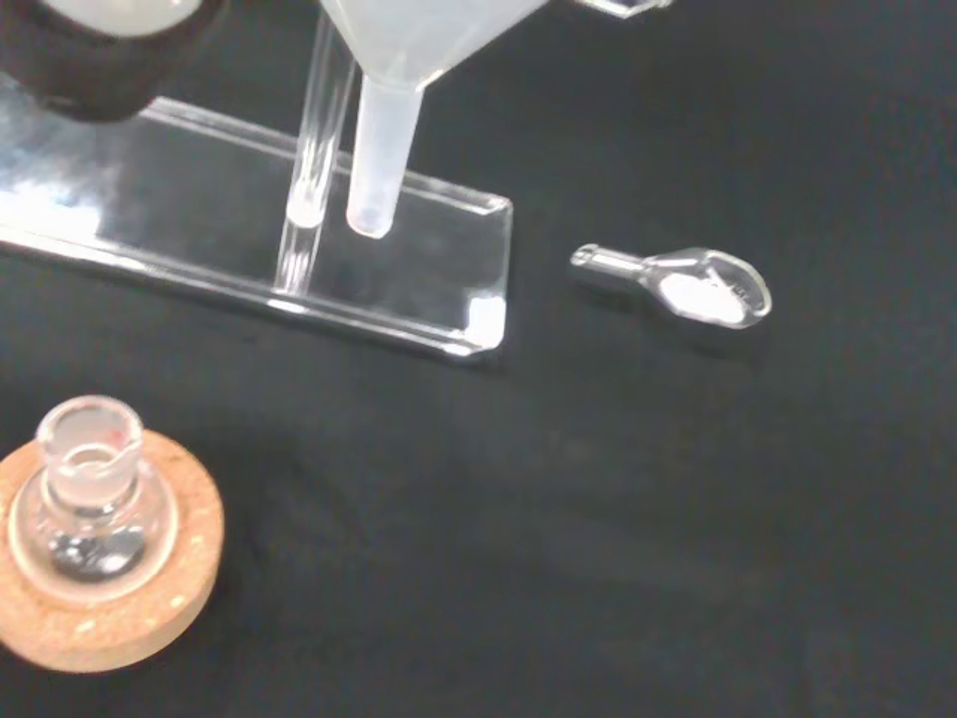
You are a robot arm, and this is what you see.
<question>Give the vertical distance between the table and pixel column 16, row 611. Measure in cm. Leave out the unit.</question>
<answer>2.8</answer>
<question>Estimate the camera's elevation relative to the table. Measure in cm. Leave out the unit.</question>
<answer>33.2</answer>
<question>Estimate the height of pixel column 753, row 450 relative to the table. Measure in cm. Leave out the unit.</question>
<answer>0.0</answer>
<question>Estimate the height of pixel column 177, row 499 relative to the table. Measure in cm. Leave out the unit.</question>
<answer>3.1</answer>
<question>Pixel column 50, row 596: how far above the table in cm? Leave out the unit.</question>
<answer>2.9</answer>
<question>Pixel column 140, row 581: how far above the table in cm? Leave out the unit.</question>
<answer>3.0</answer>
